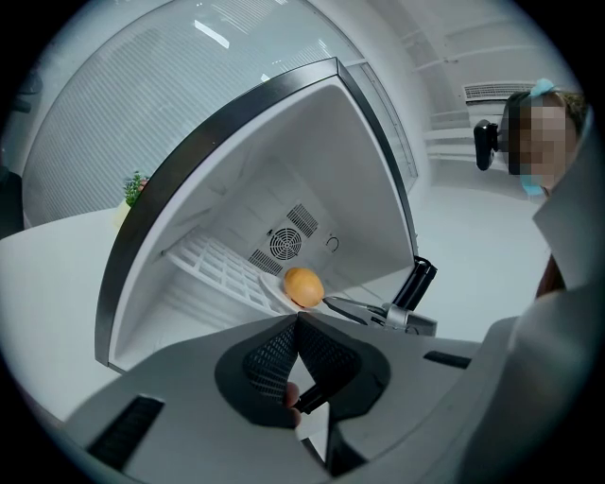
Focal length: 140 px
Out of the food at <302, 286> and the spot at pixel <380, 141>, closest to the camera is the spot at pixel <380, 141>.
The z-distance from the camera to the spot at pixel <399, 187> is 16.9 cm.
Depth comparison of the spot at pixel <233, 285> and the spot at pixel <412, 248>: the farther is the spot at pixel <412, 248>.
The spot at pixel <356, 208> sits 26.4 cm from the camera.
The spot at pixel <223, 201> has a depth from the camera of 25.8 cm.
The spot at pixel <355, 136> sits 13.6 cm from the camera.
